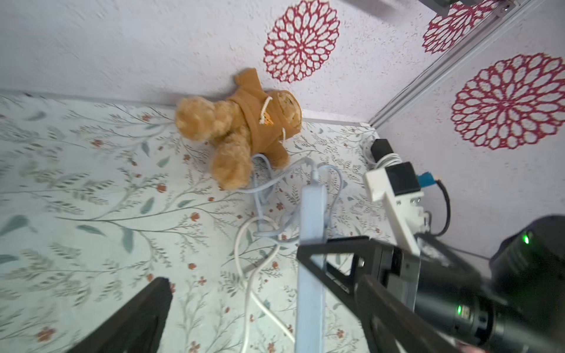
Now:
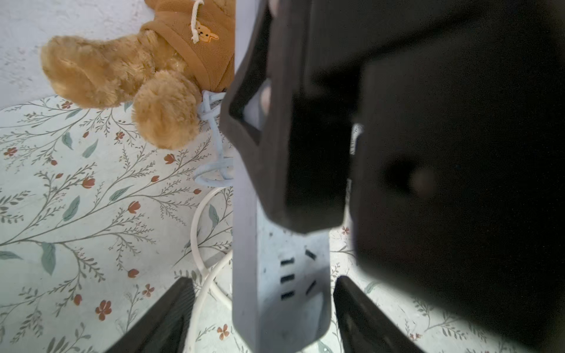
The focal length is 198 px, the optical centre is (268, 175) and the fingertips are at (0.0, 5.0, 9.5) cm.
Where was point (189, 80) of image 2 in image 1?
[248, 144]
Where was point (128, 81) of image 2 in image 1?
[215, 132]
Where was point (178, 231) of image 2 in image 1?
[225, 242]
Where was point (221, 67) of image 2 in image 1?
[270, 142]
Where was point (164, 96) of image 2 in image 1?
[240, 160]
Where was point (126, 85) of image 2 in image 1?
[214, 134]
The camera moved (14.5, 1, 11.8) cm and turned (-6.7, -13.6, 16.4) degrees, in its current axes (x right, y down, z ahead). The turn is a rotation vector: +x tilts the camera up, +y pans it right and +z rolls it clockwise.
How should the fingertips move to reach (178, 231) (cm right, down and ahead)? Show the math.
Same point in image 1: (225, 242)
Lens distortion: small
Without the rotation = (225, 242) rotated by (6.7, 13.6, -16.4) degrees = (289, 219)
Parallax in x = 289 - 178 = 111 px
Pixels from centre = 289 - 268 = 21 px
Depth = (focal length * move right - pixels from centre * move ahead) / parallax = (198 * 14.5 - 21 * 11.8) / 111 = (2871 - 247.8) / 111 = 2623.2 / 111 = 23.6 cm
Right of the camera: about -10.7 cm
Down from the camera: about 6.2 cm
From the fingertips = (right, down, depth) - fingertips = (-10.7, 6.2, 23.6) - (0.0, 5.0, 9.5) = (-10.7, 1.2, 14.1) cm
Is that point where the fingertips would close? no
